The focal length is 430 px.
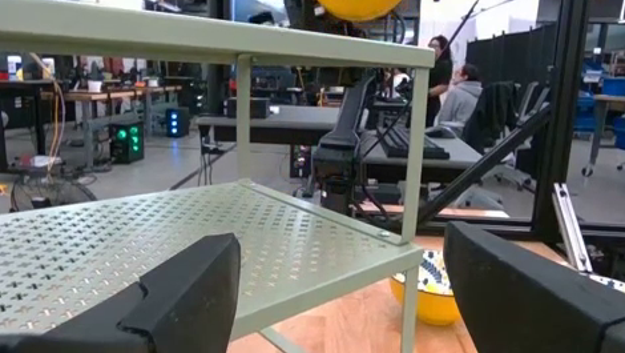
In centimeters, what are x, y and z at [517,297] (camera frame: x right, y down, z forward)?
(3.6, 2.1, 7.8)

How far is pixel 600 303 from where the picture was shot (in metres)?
0.07

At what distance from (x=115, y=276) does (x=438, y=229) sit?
2.093 feet

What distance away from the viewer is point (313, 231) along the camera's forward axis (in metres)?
0.33

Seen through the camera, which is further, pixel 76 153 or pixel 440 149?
pixel 76 153

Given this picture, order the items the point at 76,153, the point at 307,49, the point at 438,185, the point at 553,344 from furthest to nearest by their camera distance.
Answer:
the point at 76,153, the point at 438,185, the point at 307,49, the point at 553,344

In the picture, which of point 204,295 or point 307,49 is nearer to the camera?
point 204,295

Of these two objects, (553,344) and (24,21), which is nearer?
(553,344)

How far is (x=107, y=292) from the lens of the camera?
224 mm

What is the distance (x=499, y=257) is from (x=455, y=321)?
43.8 centimetres

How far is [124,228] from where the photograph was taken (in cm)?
30.8

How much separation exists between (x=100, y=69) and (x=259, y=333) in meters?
4.13

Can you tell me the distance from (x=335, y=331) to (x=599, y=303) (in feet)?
1.36

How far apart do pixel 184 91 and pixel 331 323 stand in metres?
4.69

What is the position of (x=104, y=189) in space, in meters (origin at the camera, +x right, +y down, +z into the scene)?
(-1.518, 0.096, 3.082)

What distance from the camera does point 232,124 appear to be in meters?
1.21

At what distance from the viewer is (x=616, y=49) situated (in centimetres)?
417.7

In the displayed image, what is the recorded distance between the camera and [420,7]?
4.10 m

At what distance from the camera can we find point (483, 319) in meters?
0.09

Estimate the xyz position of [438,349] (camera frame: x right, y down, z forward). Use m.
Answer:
(0.123, 0.170, 0.432)

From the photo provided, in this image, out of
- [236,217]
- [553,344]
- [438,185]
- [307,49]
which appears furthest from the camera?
[438,185]

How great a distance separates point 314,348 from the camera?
1.380 ft
